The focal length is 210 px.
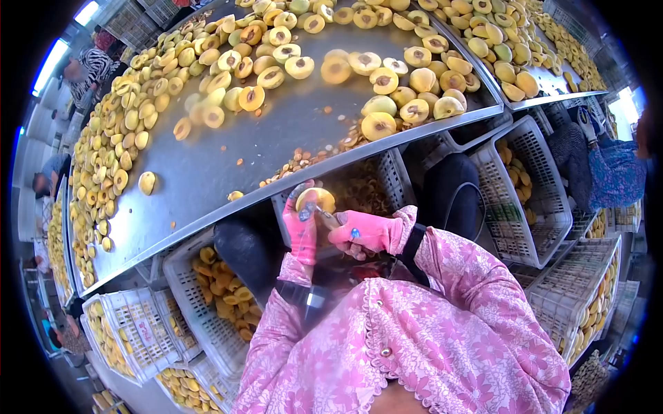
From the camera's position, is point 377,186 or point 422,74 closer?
point 422,74

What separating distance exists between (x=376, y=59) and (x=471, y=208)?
40.0cm

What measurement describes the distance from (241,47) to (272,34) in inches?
4.58

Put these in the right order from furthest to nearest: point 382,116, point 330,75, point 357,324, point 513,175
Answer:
1. point 513,175
2. point 330,75
3. point 382,116
4. point 357,324

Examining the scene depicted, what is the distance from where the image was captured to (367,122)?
37.8 cm

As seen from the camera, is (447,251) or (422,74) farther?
(422,74)

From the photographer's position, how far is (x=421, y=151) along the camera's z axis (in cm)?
76.2

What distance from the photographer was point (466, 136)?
82.3cm

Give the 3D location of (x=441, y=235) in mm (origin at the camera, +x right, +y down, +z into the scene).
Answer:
(170, 43, 312)

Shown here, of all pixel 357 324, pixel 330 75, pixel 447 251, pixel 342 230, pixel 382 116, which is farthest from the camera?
pixel 330 75

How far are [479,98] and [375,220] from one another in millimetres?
459

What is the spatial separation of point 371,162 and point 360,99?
0.347 meters

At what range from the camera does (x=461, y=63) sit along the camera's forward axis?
1.197 ft

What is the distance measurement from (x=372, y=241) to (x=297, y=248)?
0.131 metres

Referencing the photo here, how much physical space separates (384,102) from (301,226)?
0.994ft

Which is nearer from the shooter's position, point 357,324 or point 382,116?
point 357,324

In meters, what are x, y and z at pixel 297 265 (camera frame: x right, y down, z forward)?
(-0.067, 0.097, 0.353)

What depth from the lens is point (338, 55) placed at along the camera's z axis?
1.377 ft

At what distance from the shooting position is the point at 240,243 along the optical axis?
378 mm

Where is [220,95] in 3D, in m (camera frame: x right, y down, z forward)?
(-0.301, -0.296, 0.435)

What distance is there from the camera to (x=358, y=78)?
44.6 cm

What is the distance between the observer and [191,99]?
1.582ft

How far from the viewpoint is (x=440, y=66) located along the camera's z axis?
0.410 metres
